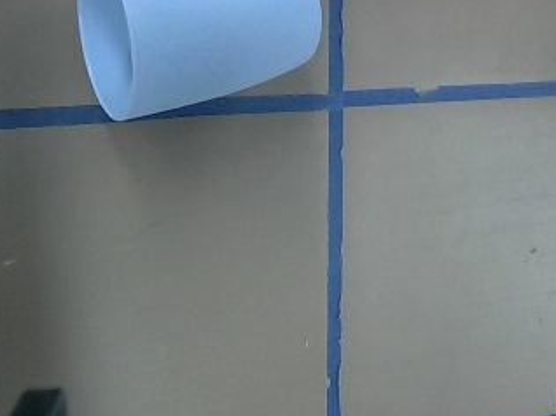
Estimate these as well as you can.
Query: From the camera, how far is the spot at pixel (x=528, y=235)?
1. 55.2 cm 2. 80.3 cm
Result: 1. 55.2 cm
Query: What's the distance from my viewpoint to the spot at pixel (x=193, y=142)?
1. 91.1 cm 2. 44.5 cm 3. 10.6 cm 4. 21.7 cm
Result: 2. 44.5 cm
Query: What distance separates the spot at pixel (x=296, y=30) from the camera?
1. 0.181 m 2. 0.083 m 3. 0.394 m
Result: 3. 0.394 m
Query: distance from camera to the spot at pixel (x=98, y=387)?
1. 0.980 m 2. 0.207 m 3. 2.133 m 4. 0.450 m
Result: 4. 0.450 m
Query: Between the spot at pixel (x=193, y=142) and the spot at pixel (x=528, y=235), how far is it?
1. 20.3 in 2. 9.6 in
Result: 2. 9.6 in
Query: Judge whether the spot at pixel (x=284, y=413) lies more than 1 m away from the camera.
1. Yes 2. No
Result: 2. No
